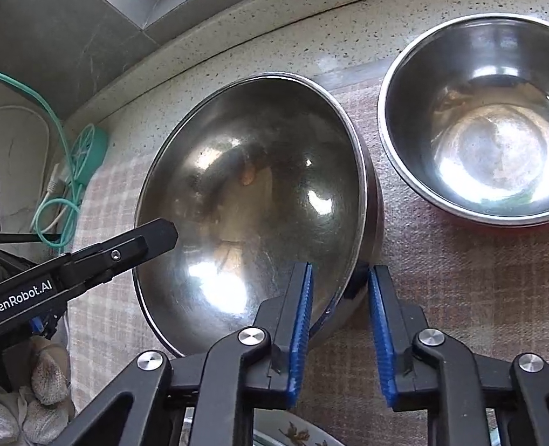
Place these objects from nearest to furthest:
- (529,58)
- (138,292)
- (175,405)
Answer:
(175,405), (529,58), (138,292)

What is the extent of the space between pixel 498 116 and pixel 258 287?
0.506ft

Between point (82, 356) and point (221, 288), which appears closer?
point (221, 288)

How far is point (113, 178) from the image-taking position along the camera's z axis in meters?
0.38

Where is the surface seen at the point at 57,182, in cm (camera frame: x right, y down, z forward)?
(-36.6, -5.4, 46.7)

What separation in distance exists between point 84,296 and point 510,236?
426 mm

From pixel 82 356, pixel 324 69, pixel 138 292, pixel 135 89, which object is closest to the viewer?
pixel 138 292

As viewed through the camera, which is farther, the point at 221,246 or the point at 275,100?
the point at 221,246

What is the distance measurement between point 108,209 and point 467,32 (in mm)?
391

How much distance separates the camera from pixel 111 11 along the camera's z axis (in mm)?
319

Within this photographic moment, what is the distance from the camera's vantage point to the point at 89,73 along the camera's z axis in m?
0.44

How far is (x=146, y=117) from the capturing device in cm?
43.9

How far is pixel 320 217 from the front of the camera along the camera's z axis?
0.15 m

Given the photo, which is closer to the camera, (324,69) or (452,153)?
(452,153)

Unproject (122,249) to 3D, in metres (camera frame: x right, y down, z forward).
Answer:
(-0.079, 0.015, 0.158)

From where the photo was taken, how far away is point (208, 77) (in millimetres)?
375

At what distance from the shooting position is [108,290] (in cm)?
32.4

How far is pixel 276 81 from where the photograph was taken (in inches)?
6.09

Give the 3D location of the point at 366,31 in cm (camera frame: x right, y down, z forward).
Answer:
(8.0, -17.7, 26.2)

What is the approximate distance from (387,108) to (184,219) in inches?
5.15

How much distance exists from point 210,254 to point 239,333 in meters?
0.11

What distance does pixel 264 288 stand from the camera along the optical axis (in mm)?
167

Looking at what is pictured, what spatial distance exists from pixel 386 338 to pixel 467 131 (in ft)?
0.41
